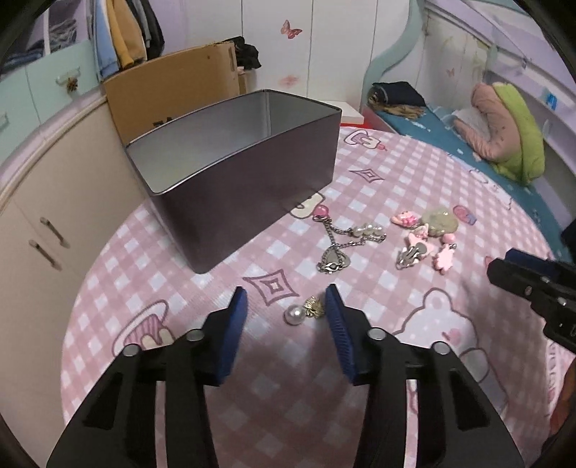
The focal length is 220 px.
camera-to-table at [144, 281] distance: 13.3 centimeters
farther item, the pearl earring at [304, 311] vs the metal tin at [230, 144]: the metal tin
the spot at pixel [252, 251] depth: 14.9 centimeters
